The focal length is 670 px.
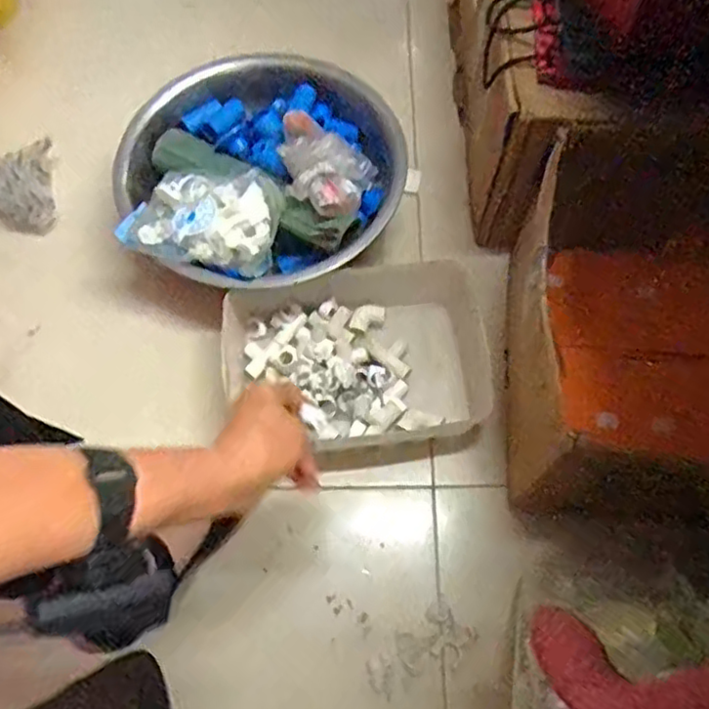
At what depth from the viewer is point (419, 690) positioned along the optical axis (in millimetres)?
678

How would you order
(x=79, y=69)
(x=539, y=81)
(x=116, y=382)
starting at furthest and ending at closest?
1. (x=79, y=69)
2. (x=116, y=382)
3. (x=539, y=81)

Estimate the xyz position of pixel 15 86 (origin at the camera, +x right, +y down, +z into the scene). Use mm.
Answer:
(-621, -491, 1223)

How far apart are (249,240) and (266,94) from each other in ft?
0.887

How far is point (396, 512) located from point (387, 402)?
12.2 cm

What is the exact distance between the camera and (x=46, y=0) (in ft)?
4.015

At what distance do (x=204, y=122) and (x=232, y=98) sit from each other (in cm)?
5.2

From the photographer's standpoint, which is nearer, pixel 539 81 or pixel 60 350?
pixel 539 81

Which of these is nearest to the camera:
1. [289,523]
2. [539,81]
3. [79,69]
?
[539,81]

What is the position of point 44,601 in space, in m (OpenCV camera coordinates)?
(-0.151, 0.120, 0.326)

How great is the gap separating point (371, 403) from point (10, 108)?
3.067ft

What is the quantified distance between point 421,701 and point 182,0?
139.3 centimetres

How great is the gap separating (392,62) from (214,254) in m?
0.465

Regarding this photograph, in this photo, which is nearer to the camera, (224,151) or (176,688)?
(176,688)

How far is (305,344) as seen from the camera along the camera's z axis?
80.2cm

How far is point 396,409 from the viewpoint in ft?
2.501

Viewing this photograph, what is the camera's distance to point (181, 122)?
868 millimetres

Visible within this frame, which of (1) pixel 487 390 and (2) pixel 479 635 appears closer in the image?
(2) pixel 479 635

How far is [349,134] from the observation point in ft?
2.877

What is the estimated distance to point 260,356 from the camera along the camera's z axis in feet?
2.623

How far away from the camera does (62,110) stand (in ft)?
4.187

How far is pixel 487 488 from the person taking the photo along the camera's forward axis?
748mm

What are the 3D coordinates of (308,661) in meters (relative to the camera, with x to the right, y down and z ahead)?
(-0.048, 0.318, 0.692)
